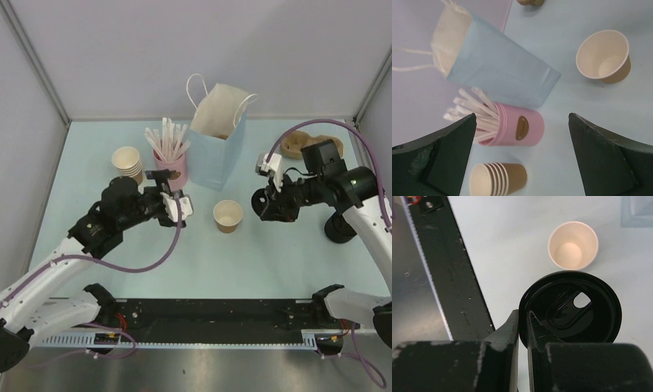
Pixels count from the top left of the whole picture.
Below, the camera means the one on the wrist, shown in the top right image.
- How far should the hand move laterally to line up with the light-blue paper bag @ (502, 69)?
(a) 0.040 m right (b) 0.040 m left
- b
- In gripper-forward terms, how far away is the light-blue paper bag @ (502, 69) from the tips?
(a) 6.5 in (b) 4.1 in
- a
